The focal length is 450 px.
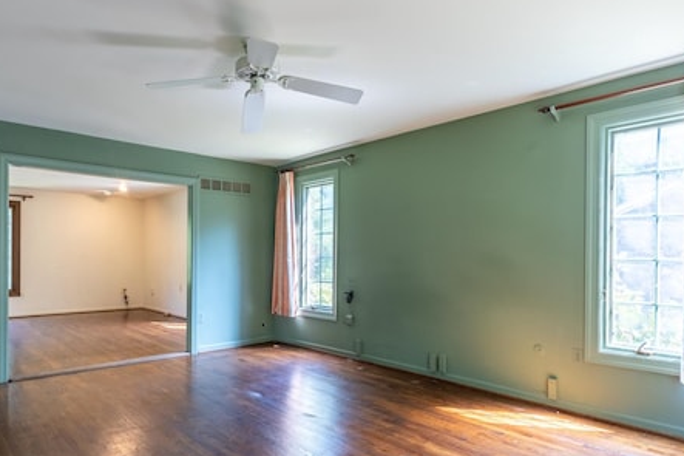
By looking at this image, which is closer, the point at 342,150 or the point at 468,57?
the point at 468,57

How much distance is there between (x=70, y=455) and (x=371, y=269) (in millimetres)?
3495

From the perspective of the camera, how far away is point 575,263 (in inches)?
149

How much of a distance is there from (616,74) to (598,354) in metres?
2.05

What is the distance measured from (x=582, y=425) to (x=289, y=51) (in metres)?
3.35

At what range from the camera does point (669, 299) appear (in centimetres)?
343

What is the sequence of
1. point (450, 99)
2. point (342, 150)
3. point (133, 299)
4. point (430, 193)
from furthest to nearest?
point (133, 299) > point (342, 150) > point (430, 193) > point (450, 99)

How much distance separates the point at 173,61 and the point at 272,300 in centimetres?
388

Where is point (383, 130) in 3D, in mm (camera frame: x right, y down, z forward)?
(408, -1007, 4926)

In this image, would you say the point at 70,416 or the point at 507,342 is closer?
the point at 70,416

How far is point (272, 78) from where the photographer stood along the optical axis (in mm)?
2936

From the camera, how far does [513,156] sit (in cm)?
418

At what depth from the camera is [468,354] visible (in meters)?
4.34

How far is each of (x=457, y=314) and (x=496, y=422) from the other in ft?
3.92

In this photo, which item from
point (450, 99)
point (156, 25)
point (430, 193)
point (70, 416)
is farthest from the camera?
point (430, 193)

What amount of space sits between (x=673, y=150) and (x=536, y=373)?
1912 millimetres

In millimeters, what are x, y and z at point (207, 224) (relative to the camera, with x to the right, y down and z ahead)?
(-1725, -36, 5612)

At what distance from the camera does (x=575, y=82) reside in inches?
147

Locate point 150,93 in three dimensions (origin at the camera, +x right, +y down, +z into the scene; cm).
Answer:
(-153, -106, 351)

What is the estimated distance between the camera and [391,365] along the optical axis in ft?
16.2

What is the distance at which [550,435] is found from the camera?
324 cm

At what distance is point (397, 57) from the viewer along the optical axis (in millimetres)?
3118

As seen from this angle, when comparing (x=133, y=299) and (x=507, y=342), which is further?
(x=133, y=299)
